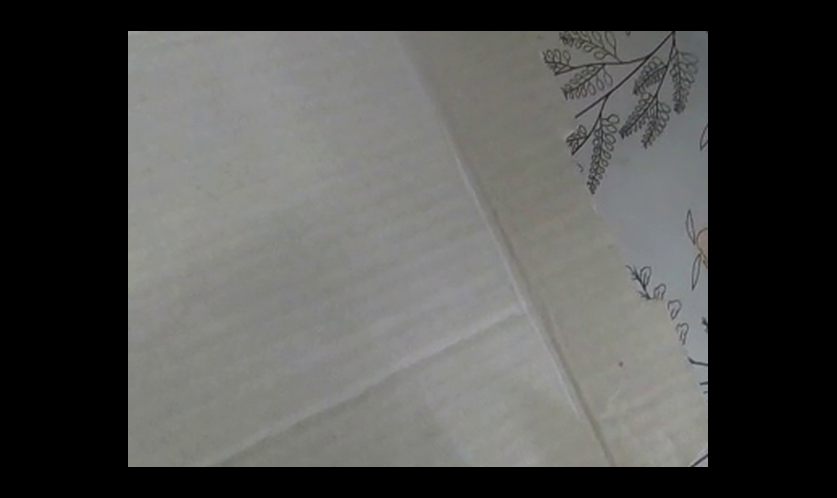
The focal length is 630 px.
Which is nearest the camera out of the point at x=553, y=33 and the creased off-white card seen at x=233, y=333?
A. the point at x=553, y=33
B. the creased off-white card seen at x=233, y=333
B

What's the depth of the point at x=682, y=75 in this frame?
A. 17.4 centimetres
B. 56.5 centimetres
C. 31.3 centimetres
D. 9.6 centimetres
A

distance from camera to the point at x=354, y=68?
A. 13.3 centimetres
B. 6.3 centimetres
A

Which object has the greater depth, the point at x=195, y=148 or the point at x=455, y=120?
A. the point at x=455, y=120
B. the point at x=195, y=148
A

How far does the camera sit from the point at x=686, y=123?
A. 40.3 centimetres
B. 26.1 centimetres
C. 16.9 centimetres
C

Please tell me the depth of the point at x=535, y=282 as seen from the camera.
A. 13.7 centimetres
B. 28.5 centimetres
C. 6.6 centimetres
A

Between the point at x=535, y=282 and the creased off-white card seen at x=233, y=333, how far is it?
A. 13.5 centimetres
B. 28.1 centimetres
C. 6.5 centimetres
C

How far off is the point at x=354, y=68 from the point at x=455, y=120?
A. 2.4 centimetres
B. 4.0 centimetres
A

